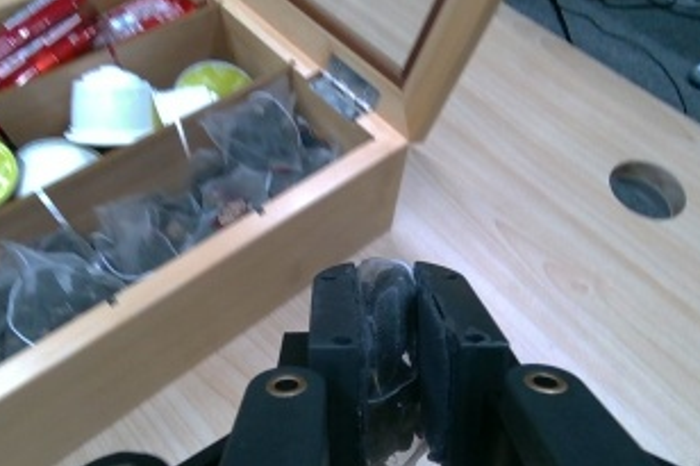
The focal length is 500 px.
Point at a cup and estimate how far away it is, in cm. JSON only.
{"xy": [110, 117], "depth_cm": 24.6}
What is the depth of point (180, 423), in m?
0.239
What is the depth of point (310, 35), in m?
0.260
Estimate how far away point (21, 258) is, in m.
0.208
